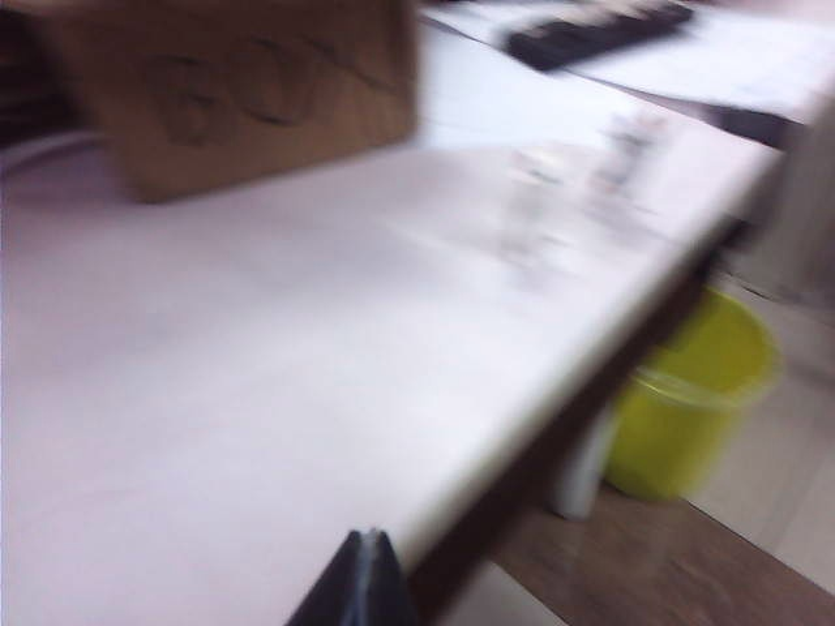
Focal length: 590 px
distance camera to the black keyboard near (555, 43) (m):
0.476
